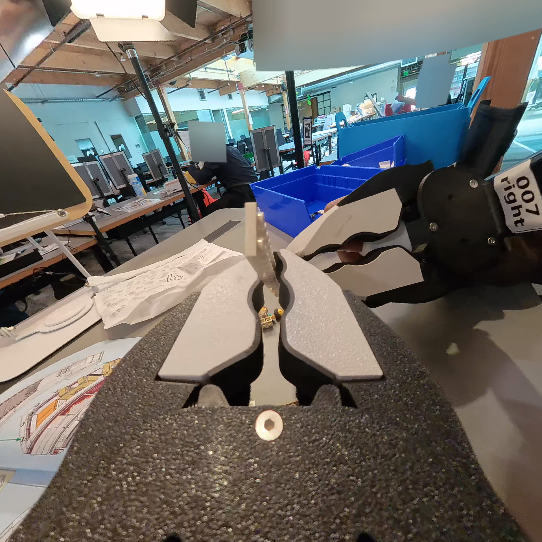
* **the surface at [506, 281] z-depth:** 24 centimetres
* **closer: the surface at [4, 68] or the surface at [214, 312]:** the surface at [214, 312]
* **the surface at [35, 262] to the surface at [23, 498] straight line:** 155 centimetres
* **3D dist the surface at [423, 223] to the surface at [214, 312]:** 15 centimetres
